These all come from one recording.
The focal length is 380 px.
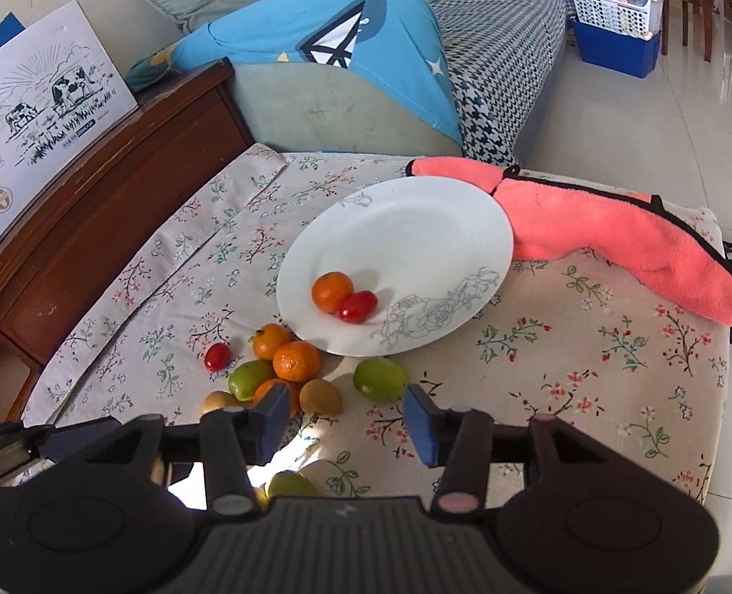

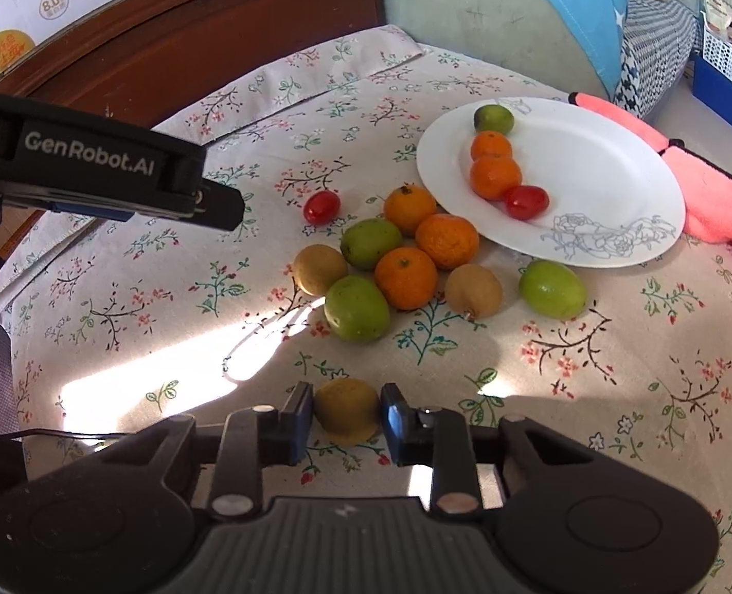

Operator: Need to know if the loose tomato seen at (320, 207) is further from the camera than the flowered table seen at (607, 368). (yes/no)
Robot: yes
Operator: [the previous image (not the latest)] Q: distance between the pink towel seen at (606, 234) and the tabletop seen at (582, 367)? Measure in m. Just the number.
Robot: 0.101
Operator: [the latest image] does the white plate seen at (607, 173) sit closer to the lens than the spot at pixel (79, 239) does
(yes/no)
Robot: yes
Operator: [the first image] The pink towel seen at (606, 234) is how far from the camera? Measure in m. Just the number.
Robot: 0.242
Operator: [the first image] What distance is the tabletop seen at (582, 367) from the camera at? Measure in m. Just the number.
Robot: 0.226
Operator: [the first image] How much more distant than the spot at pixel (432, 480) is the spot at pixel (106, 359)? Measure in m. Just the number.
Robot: 0.164
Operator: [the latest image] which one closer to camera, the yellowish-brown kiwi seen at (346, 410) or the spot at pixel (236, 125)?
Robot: yellowish-brown kiwi seen at (346, 410)
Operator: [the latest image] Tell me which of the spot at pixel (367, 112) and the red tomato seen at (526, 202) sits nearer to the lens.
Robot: red tomato seen at (526, 202)
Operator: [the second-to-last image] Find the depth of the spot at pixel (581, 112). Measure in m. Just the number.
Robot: 1.028
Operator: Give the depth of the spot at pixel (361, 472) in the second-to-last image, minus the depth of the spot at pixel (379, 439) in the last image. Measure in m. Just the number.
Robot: 0.060
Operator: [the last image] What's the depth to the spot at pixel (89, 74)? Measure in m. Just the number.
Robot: 0.234
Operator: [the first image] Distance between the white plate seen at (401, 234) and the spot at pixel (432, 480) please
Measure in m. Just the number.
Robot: 0.216
